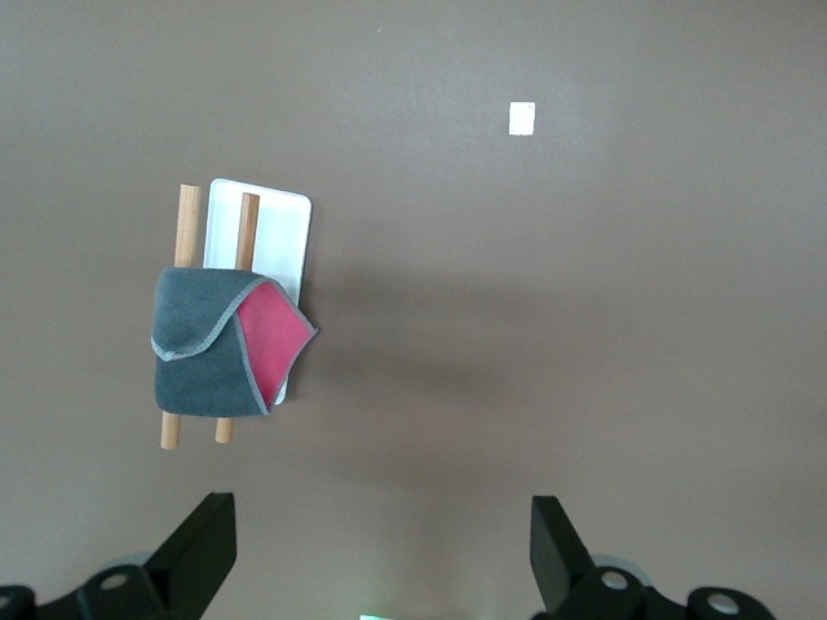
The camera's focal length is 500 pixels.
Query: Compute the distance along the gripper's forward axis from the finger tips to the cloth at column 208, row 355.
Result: 267mm or so.
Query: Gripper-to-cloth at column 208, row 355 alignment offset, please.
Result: The offset is 170mm to the left and 4mm up.
